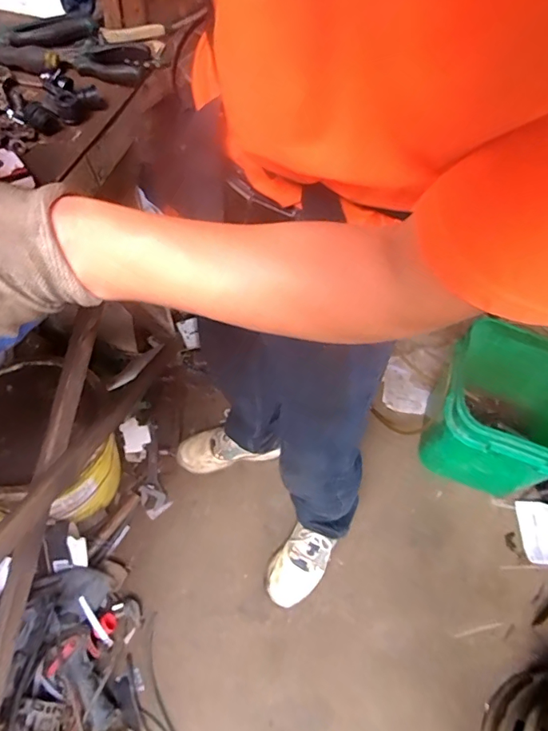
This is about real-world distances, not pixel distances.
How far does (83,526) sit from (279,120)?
1009 mm

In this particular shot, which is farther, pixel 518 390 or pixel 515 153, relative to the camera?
pixel 518 390

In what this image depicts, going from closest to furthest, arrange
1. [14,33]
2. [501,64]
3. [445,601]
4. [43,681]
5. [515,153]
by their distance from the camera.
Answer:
[501,64] → [515,153] → [14,33] → [43,681] → [445,601]

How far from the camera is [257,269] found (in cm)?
28.5

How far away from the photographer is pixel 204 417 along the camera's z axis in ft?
4.183

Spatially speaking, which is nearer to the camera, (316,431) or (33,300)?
(33,300)

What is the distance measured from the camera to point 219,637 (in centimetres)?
103.6

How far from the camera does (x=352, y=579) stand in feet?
3.620

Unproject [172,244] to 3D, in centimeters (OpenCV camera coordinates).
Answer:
(-6.1, -7.4, 27.7)

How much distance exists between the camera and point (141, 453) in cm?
118.3

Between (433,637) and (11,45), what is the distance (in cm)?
128.8

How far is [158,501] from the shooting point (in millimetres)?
1141

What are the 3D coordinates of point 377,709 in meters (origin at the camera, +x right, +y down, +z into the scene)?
(0.209, 0.685, 0.988)

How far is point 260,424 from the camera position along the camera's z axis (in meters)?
1.013

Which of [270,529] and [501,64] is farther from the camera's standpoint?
[270,529]

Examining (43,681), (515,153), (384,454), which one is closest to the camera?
(515,153)

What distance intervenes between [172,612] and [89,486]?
335 mm

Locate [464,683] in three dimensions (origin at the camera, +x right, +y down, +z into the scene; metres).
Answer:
(0.391, 0.647, 1.001)

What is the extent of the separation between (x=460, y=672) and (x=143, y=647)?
655 mm

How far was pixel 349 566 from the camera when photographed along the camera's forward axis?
1116mm

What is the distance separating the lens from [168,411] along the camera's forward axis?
1300mm

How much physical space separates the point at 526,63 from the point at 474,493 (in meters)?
1.226

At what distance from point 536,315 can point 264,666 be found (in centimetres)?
99.6
